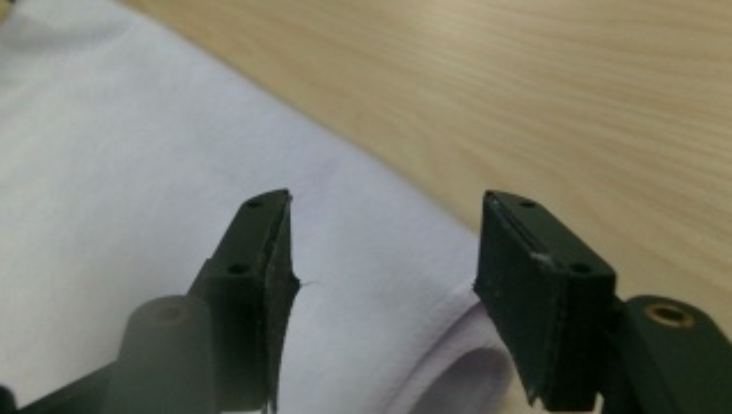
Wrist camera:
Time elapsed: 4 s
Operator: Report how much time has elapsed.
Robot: The elapsed time is 4 s.
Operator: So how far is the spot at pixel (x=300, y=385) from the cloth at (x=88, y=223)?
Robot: 5.2 in
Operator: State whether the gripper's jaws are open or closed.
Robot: The gripper's jaws are open, with a gap between them.
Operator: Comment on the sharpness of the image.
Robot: The image is somewhat soft and blurry, especially toward the background.
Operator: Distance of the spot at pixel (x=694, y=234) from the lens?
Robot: 7.0 in
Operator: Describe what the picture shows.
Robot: A black two-jaw gripper is positioned over a pale white cloth with a curled edge, lying on a light wood-grain surface.
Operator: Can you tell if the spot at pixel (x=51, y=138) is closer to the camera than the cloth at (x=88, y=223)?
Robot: Nope
